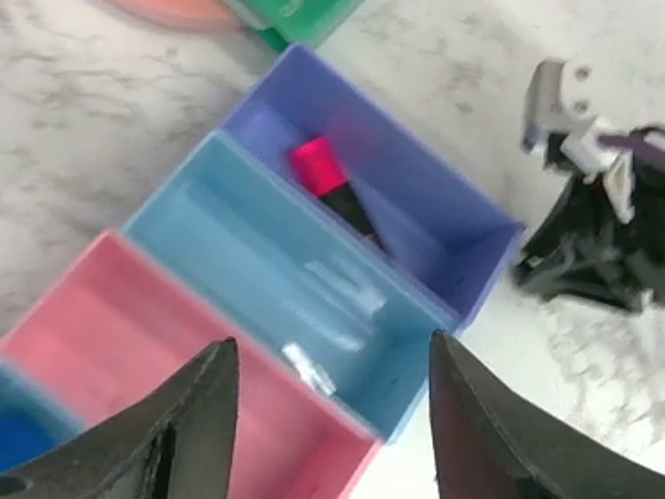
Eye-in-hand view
How far does the bins seen at (154, 322) sit from the surface at (38, 306) (cm)? The segment joining the surface at (38, 306) and the bins seen at (154, 322) has a length of 8.8cm.
Along the camera's optical axis, how much farther is the surface at (338, 435) than the surface at (38, 306) (cm)? The front-to-back separation from the surface at (38, 306) back to the surface at (338, 435) is 5.6cm.
Compare the depth of the bins seen at (154, 322) and the surface at (605, 169). Which is farther? Comparing the bins seen at (154, 322) with the surface at (605, 169), the object at greater depth is the bins seen at (154, 322).
For my depth test, please say which of the surface at (235, 167) and the surface at (519, 106) is the farther object. Of the surface at (235, 167) and the surface at (519, 106), the more distant from the viewpoint is the surface at (519, 106).
Report the depth value at the surface at (413, 431). (Unit: cm) From where the picture was taken, the surface at (413, 431) is about 42.6cm away.
Checking: how far is the surface at (605, 169) from the surface at (338, 435) (cm)? The direct distance between the surface at (605, 169) and the surface at (338, 435) works out to 18.6cm.
Measure how far the surface at (210, 287) and the surface at (413, 431) are from each other. (Unit: cm) distance from the surface at (210, 287) to the surface at (413, 431) is roughly 15.2cm
From this vantage point, how far off is the surface at (210, 287) (cm)? From the lens, the surface at (210, 287) is about 40.3cm away.
